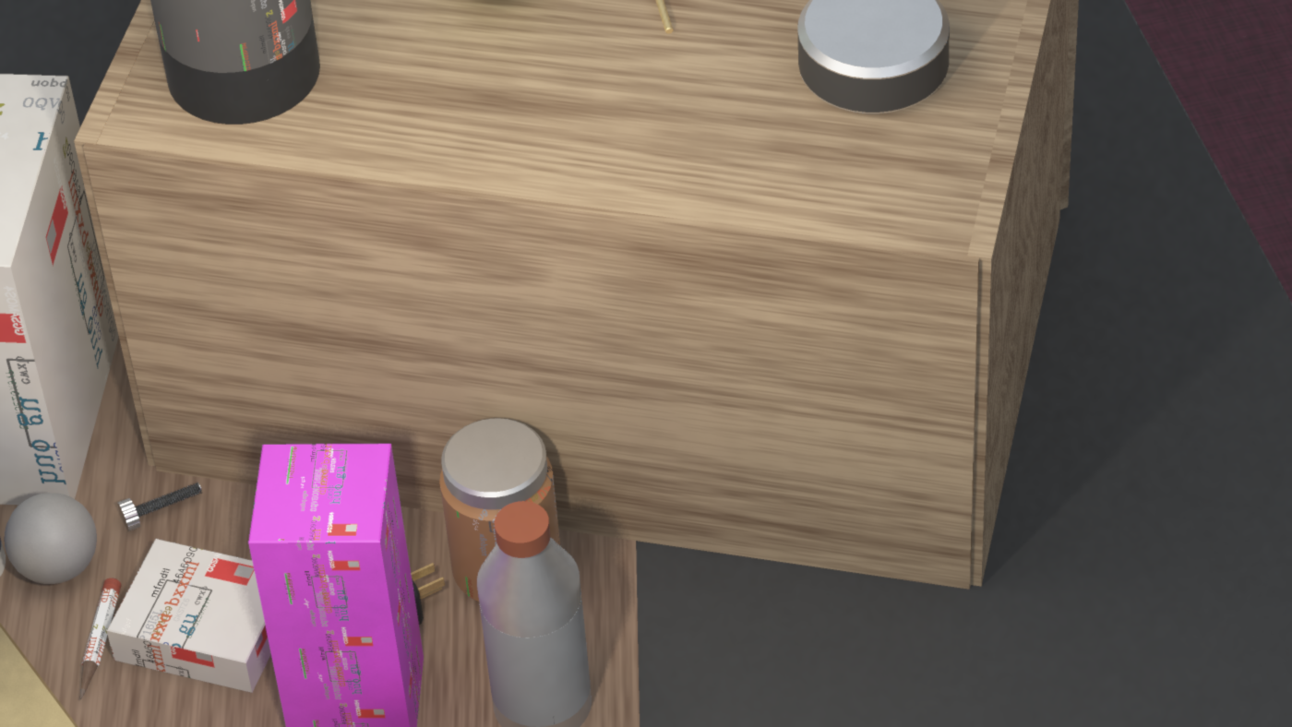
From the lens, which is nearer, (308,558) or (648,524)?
(308,558)

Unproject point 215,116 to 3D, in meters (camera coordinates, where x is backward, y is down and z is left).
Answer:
(-2.036, -0.139, 0.243)

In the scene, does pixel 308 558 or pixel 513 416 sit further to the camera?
pixel 513 416

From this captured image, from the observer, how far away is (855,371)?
2023 mm

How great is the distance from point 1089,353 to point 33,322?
25.79 inches

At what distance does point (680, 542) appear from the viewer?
7.123 feet

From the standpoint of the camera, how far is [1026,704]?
2.08 metres

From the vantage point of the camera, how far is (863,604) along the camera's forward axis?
2138 millimetres

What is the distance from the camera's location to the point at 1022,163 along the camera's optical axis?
2037 millimetres

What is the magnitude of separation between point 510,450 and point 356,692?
16.9 centimetres

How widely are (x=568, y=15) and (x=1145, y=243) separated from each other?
1.498 ft

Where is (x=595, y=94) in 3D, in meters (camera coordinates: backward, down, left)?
(-2.040, -0.152, 0.028)

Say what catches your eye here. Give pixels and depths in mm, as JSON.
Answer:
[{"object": "pencil", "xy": [99, 631], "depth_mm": 2139}, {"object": "box", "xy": [337, 586], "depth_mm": 1967}]

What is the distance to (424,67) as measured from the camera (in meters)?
2.06

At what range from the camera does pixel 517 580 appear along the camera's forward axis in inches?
78.29

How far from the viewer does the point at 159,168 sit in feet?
6.66

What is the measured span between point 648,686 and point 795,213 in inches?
12.34
